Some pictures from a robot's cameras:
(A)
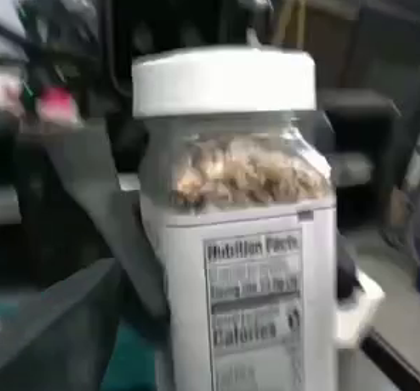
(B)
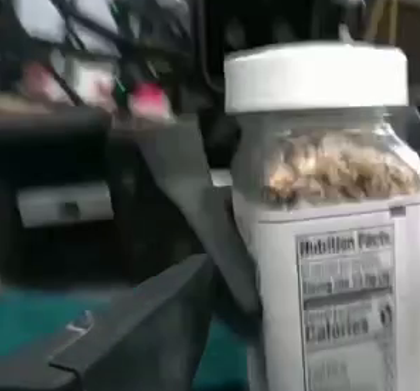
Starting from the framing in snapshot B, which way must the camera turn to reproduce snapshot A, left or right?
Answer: right
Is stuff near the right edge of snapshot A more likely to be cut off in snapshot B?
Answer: yes
